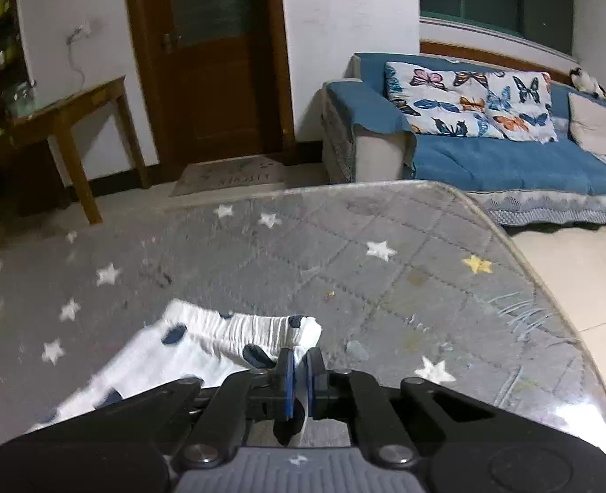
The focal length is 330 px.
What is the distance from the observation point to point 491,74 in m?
1.500

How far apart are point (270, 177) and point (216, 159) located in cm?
51.6

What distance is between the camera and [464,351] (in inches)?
7.24

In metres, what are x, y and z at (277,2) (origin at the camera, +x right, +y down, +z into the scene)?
(-0.125, -1.306, 1.404)

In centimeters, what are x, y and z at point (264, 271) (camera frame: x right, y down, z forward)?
(-3.0, 1.9, 25.7)

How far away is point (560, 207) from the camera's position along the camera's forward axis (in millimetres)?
1241

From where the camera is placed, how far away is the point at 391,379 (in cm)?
17.5

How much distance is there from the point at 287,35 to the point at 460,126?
102.0 centimetres

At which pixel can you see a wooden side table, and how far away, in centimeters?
[61,118], 99.4 centimeters

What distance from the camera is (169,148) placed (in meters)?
1.897

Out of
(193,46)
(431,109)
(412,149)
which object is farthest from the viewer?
(193,46)

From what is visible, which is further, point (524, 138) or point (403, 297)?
point (524, 138)

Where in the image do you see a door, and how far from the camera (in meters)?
(218, 56), 1.757 meters

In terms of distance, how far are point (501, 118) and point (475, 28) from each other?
40.39 inches

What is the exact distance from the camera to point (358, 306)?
0.222 m

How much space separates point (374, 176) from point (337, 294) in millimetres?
1014

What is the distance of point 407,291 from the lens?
22.9cm

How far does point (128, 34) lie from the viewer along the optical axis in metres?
1.412

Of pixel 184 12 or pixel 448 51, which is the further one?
pixel 448 51
